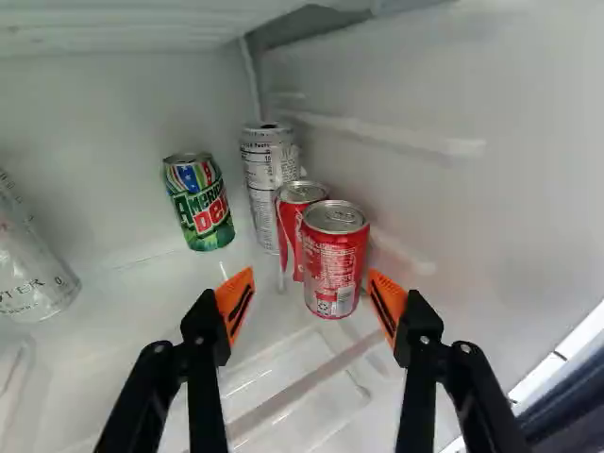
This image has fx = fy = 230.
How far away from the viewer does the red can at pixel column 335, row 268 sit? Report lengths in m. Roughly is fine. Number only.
0.18

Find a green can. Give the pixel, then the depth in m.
column 200, row 203, 0.27 meters

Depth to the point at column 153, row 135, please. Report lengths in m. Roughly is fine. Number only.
0.26

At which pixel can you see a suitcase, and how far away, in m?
not in frame

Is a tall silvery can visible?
yes

